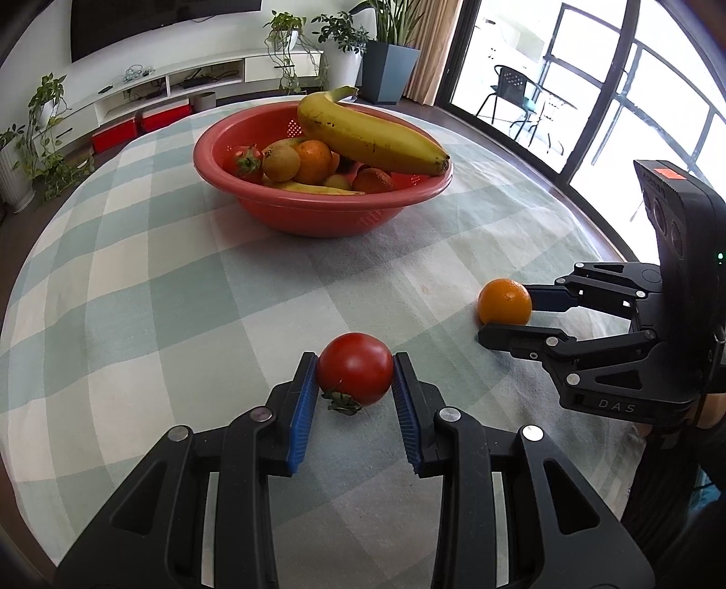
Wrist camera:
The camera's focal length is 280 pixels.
the large banana located at column 376, row 142 z-depth	6.5 inches
farther item, the orange located at column 505, row 301 vs the tomato located at column 356, row 363	the orange
which nearer the red bowl or the green-and-white checked cloth	the green-and-white checked cloth
the tomato located at column 356, row 363 - width	1.2 inches
